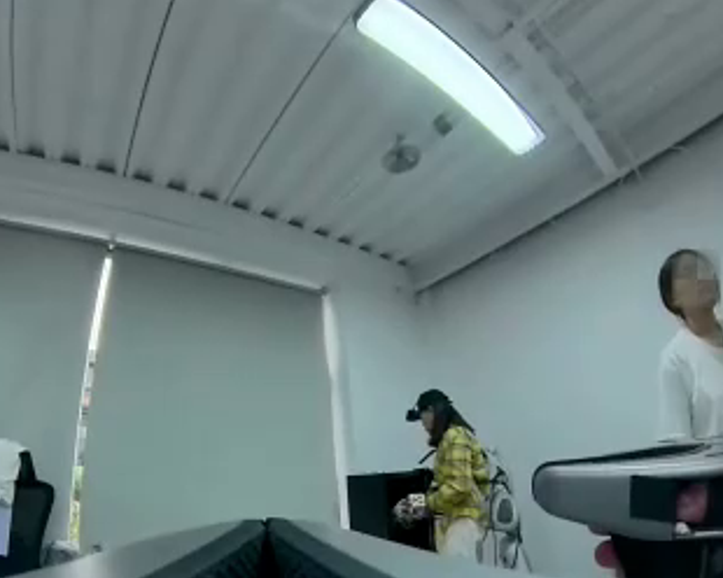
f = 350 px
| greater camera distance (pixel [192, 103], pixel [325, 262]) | pixel [325, 262] |
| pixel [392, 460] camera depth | 9.7 ft |
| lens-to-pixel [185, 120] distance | 6.5 ft |
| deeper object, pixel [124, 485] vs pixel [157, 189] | pixel [157, 189] |
